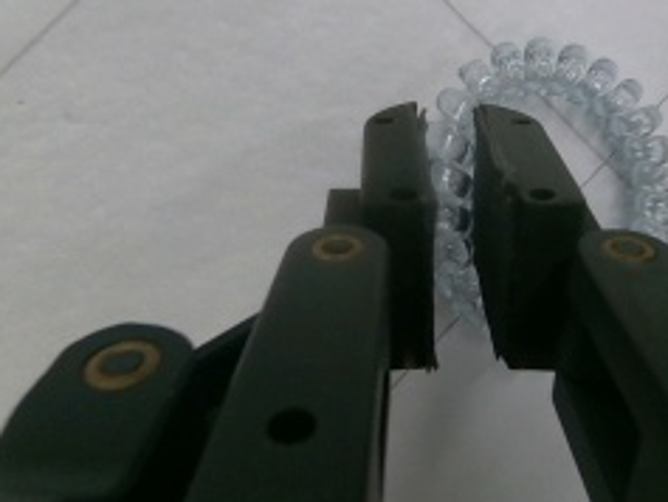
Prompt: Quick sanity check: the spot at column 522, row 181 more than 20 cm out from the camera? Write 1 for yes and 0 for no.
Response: 0

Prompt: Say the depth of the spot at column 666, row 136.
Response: 11.1 cm

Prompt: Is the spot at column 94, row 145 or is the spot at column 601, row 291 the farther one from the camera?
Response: the spot at column 94, row 145

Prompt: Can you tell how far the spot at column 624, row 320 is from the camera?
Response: 6.4 cm

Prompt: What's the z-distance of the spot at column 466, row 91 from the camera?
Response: 10.8 cm

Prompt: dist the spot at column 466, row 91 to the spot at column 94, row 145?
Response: 7.0 cm

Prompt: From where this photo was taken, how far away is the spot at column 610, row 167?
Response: 10.9 cm

